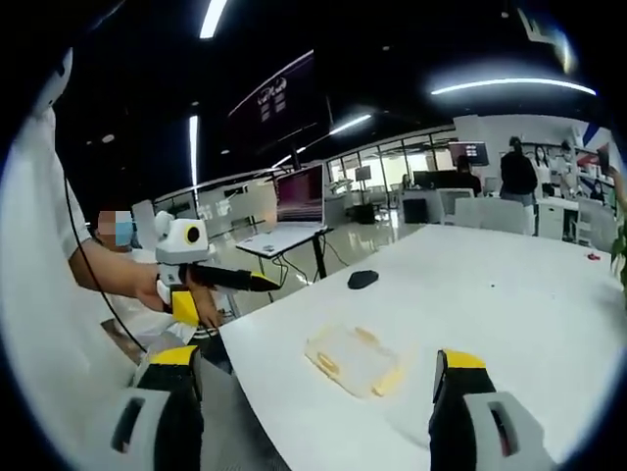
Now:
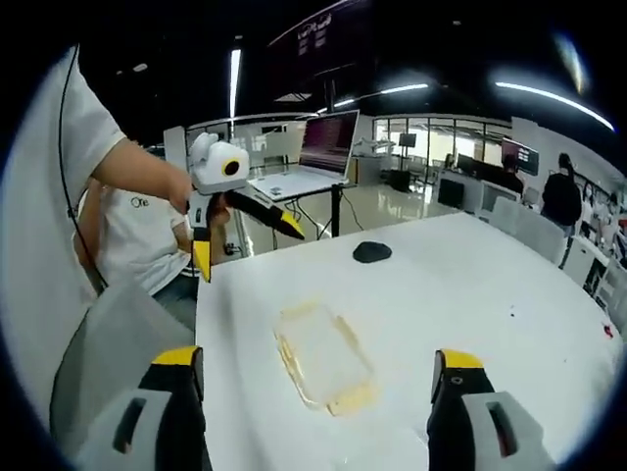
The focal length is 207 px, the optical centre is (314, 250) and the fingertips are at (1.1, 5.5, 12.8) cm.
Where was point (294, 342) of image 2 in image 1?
[326, 356]
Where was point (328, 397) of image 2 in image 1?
[371, 385]
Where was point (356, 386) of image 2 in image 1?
[389, 370]
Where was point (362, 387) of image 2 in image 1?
[394, 369]
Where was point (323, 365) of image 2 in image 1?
[356, 364]
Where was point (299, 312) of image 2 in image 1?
[322, 335]
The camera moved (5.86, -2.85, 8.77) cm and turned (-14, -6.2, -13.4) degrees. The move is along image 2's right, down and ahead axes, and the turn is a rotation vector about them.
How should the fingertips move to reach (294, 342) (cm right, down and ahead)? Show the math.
Match in image 1: (326, 356)
Lens distortion: too large to triangulate
Depth by eye ~ 30.0 cm
Right of the camera ~ -3.2 cm
Down from the camera ~ 14.5 cm
Offset = (right, down, depth) - fingertips = (-3.2, 14.5, 30.0) - (1.1, 5.5, 12.8) = (-4.3, 9.0, 17.2) cm
Between the fingers? no
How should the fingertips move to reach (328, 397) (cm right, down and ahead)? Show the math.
Match in image 1: (371, 385)
Lens distortion: large, but it has little effect on this depth
Without the rotation = (371, 385) rotated by (14, 6.2, 13.4) degrees = (363, 335)
Shift in y = 335 - 397 = -62 px
Pixels from centre = 335 - 250 = 85 px
Depth = (focal length * move down - pixels from centre * move ahead) / shift = (207 * (-2.85) - 85 * 8.77) / (-62) = (-589.95 - 745.45) / (-62) = -1335.4 / (-62) = 21.5 cm
Right of the camera ~ 1.8 cm
Down from the camera ~ 18.8 cm
Offset = (right, down, depth) - fingertips = (1.8, 18.8, 21.5) - (1.1, 5.5, 12.8) = (0.7, 13.3, 8.7) cm
Between the fingers? no
